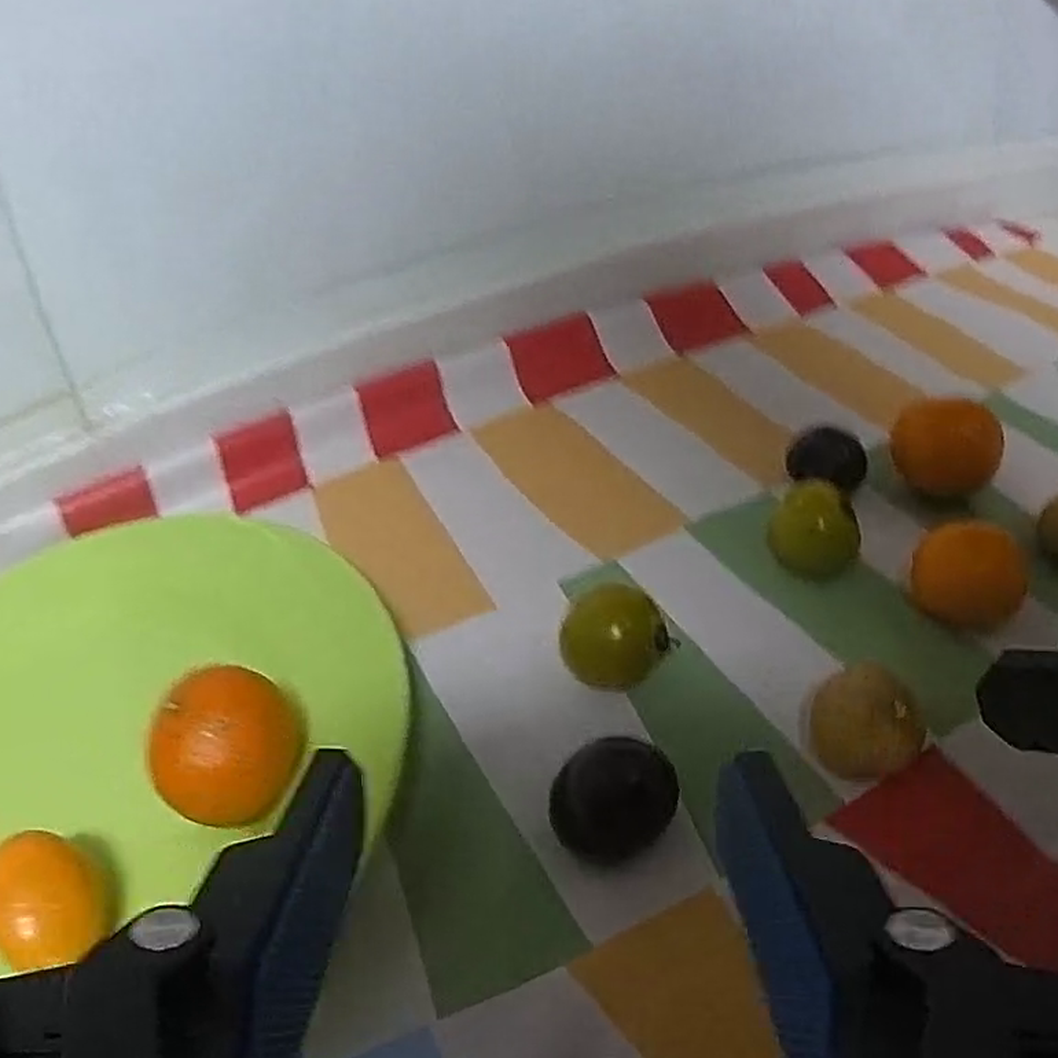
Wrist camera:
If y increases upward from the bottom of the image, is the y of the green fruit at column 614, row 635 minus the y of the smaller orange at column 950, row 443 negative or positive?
Negative
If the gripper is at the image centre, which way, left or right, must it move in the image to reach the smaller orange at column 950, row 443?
Right
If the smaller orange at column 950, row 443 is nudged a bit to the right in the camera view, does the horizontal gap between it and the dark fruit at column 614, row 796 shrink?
No
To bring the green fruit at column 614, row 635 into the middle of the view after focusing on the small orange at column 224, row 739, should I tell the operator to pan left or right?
Right
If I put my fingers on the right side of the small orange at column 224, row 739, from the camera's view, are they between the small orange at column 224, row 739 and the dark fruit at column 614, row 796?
Yes
